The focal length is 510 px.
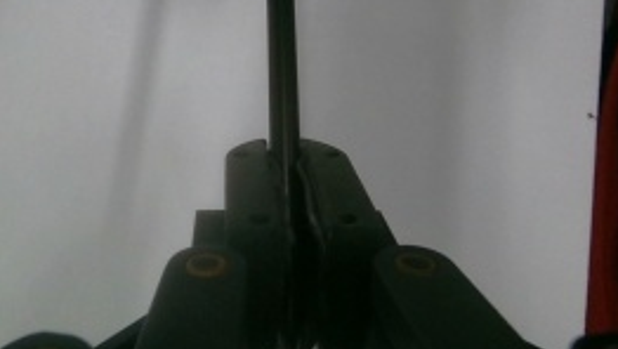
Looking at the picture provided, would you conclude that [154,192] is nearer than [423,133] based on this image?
Yes

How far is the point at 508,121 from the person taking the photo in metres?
0.175

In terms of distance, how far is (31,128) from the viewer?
13.5 centimetres

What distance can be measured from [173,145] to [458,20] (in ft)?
0.342

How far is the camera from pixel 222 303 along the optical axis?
0.064 meters

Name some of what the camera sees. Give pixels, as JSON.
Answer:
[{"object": "black shaft", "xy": [277, 10]}]

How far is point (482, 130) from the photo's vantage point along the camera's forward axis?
172 millimetres

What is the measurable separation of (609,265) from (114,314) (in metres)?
0.201

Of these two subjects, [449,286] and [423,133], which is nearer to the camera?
[449,286]

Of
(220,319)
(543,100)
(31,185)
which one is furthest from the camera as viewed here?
(543,100)

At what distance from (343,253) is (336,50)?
100mm

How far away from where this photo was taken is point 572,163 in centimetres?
17.8

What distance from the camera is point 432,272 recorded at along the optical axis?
0.074 meters

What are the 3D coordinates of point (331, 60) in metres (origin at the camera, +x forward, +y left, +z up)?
(0.163, -0.007, 0.036)

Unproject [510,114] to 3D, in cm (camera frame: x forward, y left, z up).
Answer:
(17.6, -6.4, 2.0)

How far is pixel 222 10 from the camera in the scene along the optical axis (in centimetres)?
15.7

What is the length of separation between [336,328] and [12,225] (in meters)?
0.097

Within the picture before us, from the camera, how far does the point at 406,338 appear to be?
0.212ft
